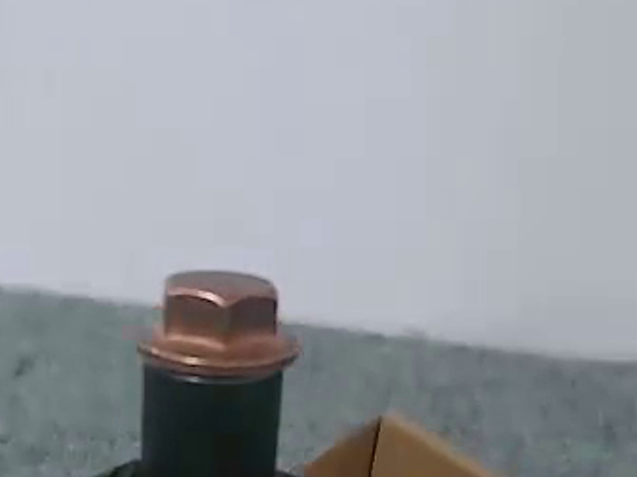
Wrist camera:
Q1. What depth would a depth sensor at the camera report for point (238, 57)?
A: 35.7 centimeters B: 19.2 centimeters C: 10.3 centimeters
A1. A

Q2. From point (615, 101), how far is point (293, 35)?
A: 24.3 centimeters B: 13.2 centimeters C: 7.1 centimeters
A2. B

Q3. how far away is point (120, 27) from point (238, 57)
A: 10.8 centimeters B: 5.0 centimeters
A3. B

Q4. Tell me how far into the scene point (120, 27) sits, measured from the camera.
A: 35.3 centimeters B: 22.1 centimeters
A4. A

Q5. How far is point (603, 75) located from point (512, 244)?
A: 16.5 centimeters B: 8.2 centimeters C: 66.4 centimeters D: 33.1 centimeters
A5. B

Q6. Along the viewing direction, how far away is point (489, 0)?
A: 20.3 centimeters B: 58.5 centimeters C: 11.9 centimeters D: 34.4 centimeters
A6. D

Q7. Distance of point (603, 75) from the lens?
A: 125.2 centimeters B: 35.9 centimeters C: 67.0 centimeters D: 19.2 centimeters
A7. B

